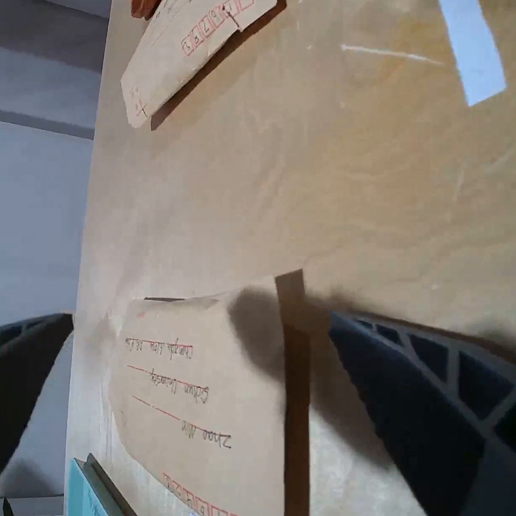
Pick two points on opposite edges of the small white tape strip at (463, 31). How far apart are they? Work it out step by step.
Real size ≈ 1.0 cm
Edges: (449, 36), (488, 25)
Size in pixels = √((488 - 449)² + (36 - 25)²) = 41 px
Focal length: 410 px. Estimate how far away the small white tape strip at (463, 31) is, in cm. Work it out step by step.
Depth = focal length · real size / size in pixels = 410 · 1.0 / 41 = 10.0 cm
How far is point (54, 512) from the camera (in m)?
1.154
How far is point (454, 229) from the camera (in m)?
0.097
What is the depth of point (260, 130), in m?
0.186
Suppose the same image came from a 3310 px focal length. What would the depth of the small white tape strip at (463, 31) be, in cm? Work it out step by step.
Depth = focal length · real size / size in pixels = 3310 · 1.0 / 41 = 80.7 cm
